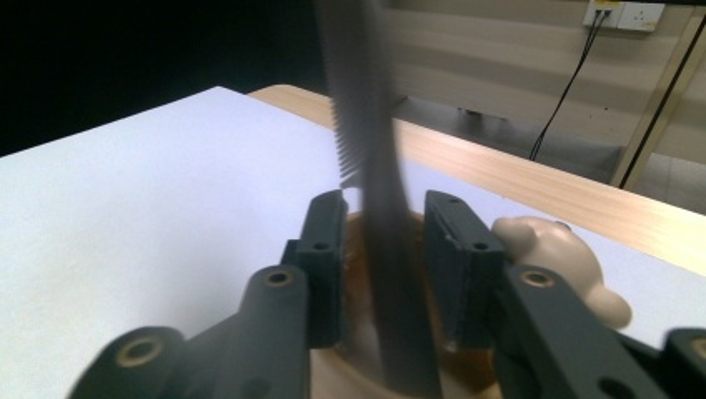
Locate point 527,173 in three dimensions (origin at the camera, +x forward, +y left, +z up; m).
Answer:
(0.326, -0.158, 0.023)

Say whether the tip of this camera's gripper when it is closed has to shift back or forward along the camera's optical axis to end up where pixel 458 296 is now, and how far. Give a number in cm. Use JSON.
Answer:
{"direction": "back", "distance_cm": 3.9}

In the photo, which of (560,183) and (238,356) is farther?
(560,183)

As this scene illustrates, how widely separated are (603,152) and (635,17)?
70.5cm

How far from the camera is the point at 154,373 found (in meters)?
0.054

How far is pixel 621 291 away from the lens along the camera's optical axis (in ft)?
0.633

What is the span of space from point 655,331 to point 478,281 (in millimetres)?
167

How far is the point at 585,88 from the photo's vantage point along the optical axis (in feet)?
3.773

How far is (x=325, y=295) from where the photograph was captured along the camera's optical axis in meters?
0.072

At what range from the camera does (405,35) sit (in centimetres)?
147.1

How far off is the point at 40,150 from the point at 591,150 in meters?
1.811

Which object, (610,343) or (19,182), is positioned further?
(19,182)

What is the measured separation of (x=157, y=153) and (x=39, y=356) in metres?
0.207

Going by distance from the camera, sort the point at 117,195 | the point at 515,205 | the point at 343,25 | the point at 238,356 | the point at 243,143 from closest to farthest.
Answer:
1. the point at 238,356
2. the point at 343,25
3. the point at 515,205
4. the point at 117,195
5. the point at 243,143

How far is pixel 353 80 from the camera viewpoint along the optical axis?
88mm

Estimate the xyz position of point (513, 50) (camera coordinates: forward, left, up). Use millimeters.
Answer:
(1229, -551, 507)

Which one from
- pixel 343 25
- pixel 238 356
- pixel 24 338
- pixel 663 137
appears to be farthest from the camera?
pixel 663 137

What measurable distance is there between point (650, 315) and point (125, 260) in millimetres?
299

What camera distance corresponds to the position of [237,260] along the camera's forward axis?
22.5cm

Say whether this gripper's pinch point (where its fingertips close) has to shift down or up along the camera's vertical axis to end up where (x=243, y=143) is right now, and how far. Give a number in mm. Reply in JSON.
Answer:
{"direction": "up", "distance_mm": 60}

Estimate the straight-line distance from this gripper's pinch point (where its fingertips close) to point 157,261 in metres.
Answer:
0.177

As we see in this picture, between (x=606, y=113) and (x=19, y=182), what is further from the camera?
(x=606, y=113)

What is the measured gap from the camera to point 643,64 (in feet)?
3.388

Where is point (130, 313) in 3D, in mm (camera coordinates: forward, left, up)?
(195, 121, -62)

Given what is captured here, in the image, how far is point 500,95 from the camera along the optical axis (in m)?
1.334

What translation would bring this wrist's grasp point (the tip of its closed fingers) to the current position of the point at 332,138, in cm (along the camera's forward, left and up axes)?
(23.6, 2.8, 6.4)

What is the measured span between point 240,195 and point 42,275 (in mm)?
130
